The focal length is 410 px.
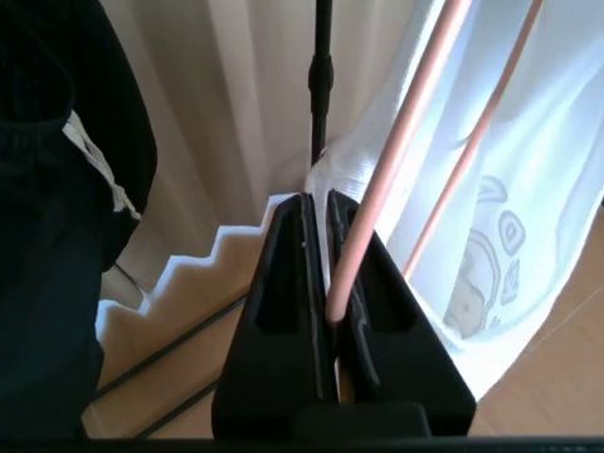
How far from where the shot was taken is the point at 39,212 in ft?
1.160

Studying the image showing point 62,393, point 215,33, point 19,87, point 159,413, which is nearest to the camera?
point 19,87

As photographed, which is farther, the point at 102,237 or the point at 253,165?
the point at 253,165

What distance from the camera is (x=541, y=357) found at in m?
1.189

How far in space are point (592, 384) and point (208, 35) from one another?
130.5cm

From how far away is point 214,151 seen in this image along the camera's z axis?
3.436 feet

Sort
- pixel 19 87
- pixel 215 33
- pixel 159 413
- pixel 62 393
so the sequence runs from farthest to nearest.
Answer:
pixel 159 413, pixel 215 33, pixel 62 393, pixel 19 87

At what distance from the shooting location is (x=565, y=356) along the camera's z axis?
1189 millimetres

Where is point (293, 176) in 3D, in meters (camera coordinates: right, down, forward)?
(-0.030, -0.164, 1.364)

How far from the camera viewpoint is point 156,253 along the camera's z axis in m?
1.218

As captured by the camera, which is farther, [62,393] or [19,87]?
[62,393]

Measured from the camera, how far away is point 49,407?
0.445 m

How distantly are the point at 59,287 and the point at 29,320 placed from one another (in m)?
0.042

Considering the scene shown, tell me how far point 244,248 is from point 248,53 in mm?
696

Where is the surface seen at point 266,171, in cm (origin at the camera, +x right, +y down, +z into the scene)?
(-11.1, -16.5, 124.3)

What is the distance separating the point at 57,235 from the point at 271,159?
87.5cm

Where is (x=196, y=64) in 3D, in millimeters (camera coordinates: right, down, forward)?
(-213, -326, 822)

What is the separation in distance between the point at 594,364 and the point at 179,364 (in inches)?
46.40

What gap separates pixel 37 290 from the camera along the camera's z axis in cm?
36.8

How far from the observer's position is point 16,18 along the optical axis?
31.6 cm

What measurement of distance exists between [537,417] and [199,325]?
972 millimetres

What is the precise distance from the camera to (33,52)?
0.330 m

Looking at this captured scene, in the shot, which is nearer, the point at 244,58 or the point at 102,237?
the point at 102,237
